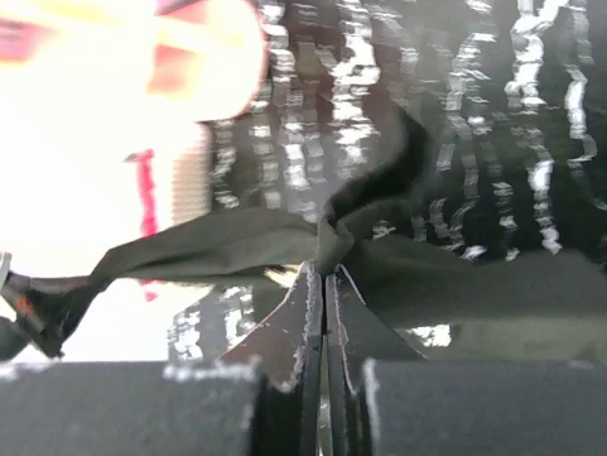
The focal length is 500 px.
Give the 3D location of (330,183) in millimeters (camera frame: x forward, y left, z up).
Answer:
(626, -34, 56)

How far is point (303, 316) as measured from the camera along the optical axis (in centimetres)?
10.1

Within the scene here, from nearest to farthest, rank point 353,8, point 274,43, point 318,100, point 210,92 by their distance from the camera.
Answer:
point 353,8 → point 318,100 → point 274,43 → point 210,92

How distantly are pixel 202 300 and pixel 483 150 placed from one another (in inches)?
21.71

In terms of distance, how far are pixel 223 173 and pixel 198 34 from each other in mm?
230

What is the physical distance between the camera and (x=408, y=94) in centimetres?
53.2

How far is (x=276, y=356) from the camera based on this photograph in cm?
8.2

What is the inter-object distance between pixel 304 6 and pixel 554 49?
0.33m

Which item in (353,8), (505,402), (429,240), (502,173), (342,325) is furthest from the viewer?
(353,8)

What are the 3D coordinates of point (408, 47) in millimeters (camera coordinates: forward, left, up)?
(526, -115, 197)

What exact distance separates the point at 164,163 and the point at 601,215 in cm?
55.7

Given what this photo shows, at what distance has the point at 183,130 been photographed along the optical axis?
0.75 meters

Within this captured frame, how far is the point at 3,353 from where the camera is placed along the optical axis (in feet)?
1.51

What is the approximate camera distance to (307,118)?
2.109ft

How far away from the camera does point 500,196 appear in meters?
0.47

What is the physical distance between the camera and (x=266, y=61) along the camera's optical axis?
0.69 m

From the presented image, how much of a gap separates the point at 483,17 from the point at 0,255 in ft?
1.63

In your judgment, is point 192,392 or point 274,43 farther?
point 274,43

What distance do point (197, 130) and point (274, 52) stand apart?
183mm

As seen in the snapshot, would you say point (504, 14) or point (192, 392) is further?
point (504, 14)

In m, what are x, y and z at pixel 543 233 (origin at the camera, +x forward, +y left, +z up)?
(0.443, -0.221, -0.005)

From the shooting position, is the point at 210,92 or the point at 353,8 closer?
the point at 353,8

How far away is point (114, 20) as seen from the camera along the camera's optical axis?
1.755 feet
